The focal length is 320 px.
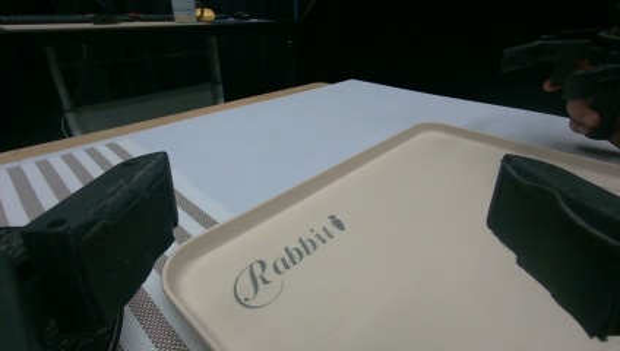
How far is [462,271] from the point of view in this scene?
0.656ft

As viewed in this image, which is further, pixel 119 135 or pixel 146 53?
pixel 146 53

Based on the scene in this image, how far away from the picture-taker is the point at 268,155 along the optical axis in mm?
353

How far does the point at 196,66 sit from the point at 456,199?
176.2 cm

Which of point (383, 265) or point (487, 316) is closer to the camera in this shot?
point (487, 316)

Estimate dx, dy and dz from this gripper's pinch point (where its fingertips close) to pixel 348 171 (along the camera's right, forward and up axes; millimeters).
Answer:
(28, 196, 10)

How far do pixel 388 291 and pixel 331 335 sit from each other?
1.78 inches

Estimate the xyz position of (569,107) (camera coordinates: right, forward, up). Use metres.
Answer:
(0.285, 0.342, 0.074)

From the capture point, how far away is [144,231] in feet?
0.230

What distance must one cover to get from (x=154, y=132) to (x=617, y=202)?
0.439 m

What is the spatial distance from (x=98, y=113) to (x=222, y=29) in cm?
75.3

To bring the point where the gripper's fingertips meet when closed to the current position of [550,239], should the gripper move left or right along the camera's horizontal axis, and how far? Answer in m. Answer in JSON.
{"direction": "right", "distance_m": 0.043}

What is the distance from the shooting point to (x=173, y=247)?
0.216 metres

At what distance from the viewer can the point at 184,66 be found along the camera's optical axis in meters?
1.692

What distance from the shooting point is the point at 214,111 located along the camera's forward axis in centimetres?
51.4

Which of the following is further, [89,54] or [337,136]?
[89,54]

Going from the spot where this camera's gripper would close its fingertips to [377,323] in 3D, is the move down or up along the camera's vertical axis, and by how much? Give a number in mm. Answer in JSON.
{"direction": "down", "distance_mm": 71}

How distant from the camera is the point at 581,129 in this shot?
0.349 meters

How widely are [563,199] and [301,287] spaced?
0.478ft

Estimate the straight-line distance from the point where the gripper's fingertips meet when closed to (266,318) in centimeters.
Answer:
9.4

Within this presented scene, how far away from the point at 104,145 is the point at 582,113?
0.530 m

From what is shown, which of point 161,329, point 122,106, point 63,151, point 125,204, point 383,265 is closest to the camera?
point 125,204

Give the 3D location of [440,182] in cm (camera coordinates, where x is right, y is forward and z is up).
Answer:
(12.6, 30.0, -0.7)

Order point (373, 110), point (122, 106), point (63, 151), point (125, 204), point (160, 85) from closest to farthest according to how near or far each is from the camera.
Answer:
point (125, 204) < point (63, 151) < point (373, 110) < point (122, 106) < point (160, 85)

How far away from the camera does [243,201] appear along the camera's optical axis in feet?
0.885

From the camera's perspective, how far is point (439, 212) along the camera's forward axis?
0.256 metres

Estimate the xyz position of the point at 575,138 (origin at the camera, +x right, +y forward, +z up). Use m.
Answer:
(0.355, 0.417, 0.049)
